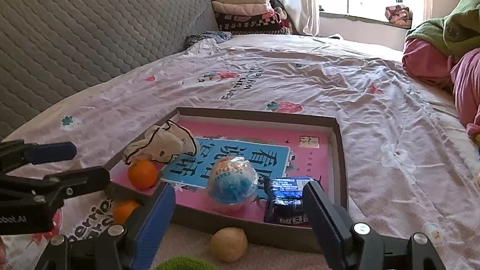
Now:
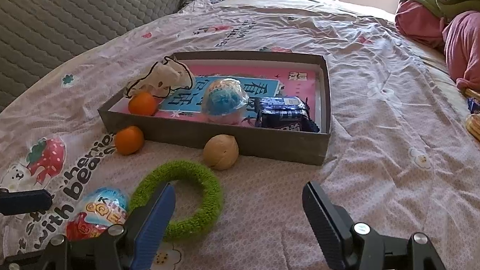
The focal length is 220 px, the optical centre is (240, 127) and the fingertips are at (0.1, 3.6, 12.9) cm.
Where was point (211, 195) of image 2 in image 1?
out of view
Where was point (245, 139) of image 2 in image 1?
[255, 231]
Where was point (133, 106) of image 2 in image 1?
[132, 175]
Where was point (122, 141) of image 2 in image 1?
[122, 216]
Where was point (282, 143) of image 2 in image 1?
[294, 237]
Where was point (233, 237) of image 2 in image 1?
out of view
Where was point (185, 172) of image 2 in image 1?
out of view
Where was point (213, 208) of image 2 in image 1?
out of view
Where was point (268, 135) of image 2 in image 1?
[280, 230]
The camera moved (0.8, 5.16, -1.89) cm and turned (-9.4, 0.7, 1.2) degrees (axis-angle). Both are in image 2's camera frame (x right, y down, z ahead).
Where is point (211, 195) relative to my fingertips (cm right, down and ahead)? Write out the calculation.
In image 1: out of view, so can't triangulate
Depth by eye ≈ 16.2 cm
Right of the camera ≈ -2.2 cm
Down from the camera ≈ 5.2 cm
Offset = (right, down, depth) - fingertips = (-2.2, 5.2, 16.2) - (0.1, 3.6, 12.9) = (-2.3, 1.6, 3.3) cm
Between the fingers? no
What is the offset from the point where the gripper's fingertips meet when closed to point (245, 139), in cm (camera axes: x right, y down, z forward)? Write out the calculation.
In image 1: (255, 231)
Lens distortion: too large to triangulate
Depth by eye ≈ 21.2 cm
Right of the camera = (x - centre x) * depth / focal length = (245 - 240) * 21.2 / 220 = 0.5 cm
Down from the camera = (y - centre y) * depth / focal length = (139 - 127) * 21.2 / 220 = 1.2 cm
Offset = (right, down, depth) - fingertips = (0.5, 1.2, 21.2) - (0.1, 3.6, 12.9) = (0.4, -2.4, 8.3) cm
Between the fingers? no
